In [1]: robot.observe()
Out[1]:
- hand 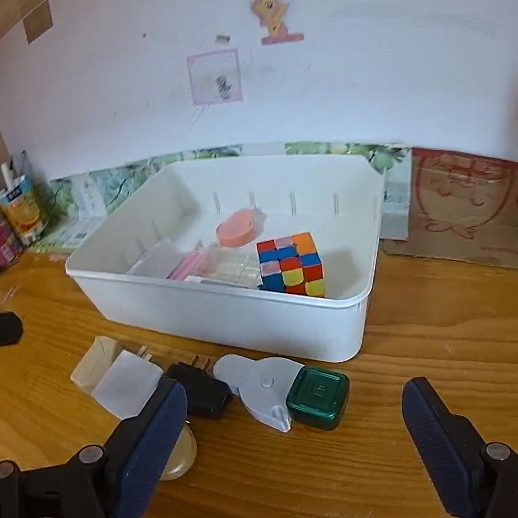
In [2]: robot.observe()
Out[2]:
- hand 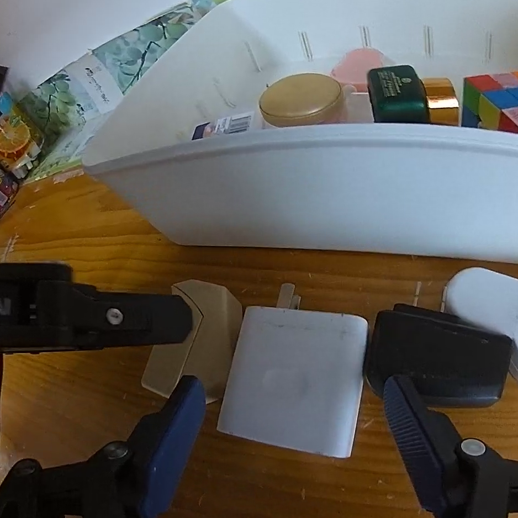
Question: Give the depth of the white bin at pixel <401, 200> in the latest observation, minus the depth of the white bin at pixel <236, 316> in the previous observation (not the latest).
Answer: -14.1 cm.

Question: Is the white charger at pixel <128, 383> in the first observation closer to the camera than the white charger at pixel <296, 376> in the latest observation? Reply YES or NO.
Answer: NO.

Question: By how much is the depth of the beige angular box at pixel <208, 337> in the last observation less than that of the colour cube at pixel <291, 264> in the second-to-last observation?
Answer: 14.9 cm.

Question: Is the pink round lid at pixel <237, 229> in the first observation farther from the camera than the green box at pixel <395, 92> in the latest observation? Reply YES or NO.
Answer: YES.

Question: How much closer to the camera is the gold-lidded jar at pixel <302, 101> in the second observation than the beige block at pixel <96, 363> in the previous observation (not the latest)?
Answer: 9.9 cm.

